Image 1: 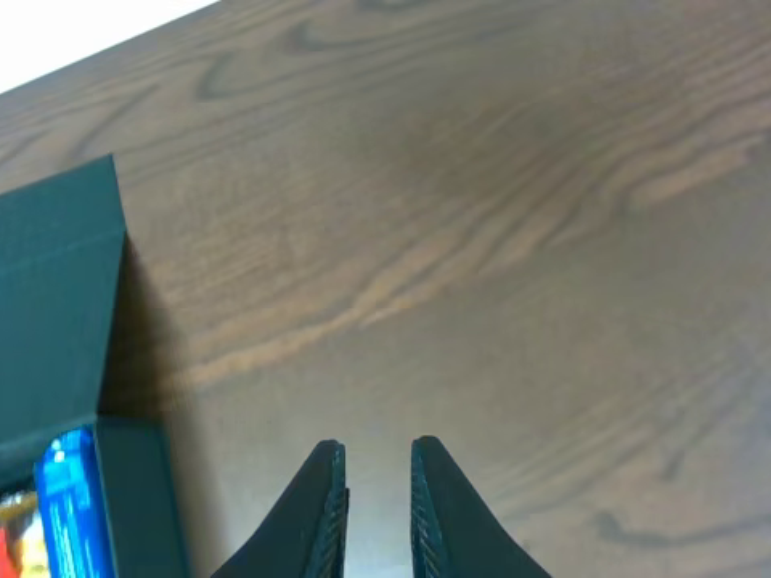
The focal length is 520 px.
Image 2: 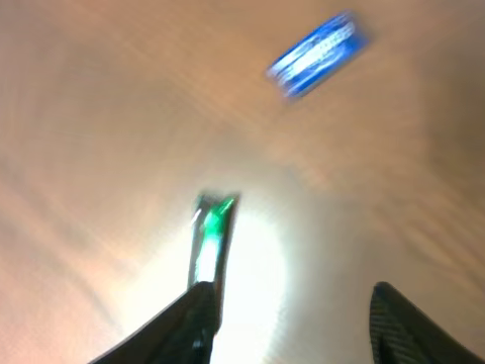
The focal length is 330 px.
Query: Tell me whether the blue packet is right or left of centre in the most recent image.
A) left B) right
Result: B
